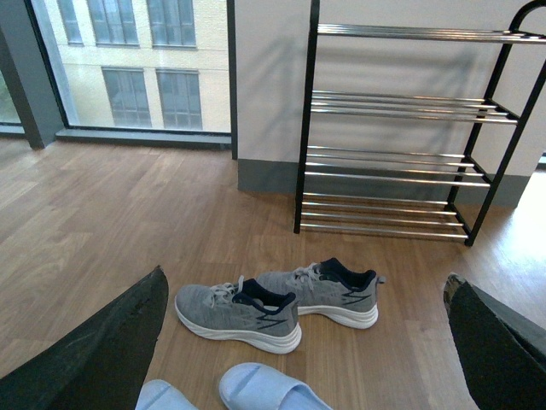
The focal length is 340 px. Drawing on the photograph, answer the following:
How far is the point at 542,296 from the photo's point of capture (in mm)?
768

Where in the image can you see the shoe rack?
(397, 128)

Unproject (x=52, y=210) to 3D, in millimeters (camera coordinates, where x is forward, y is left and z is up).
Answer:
(1046, 683, -2)

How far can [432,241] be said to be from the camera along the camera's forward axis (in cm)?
91.2

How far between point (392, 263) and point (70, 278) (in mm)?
770

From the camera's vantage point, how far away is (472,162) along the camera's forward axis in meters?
0.956

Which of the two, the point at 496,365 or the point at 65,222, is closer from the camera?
the point at 496,365

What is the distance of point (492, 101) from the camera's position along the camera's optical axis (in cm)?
84.9

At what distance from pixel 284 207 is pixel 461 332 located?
0.973 metres

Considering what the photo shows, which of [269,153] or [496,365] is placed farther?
[269,153]

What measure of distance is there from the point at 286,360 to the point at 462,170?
2.462ft

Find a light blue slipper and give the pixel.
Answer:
[269,392]

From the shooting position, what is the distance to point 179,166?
1.338m

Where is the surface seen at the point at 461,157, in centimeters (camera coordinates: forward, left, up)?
(95.8, -53.4, 14.8)

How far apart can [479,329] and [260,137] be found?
94.8cm

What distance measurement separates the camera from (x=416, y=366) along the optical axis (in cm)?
62.2

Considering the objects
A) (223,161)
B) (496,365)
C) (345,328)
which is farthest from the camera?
(223,161)

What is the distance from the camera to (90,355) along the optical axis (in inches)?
2.57

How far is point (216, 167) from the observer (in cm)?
132.8
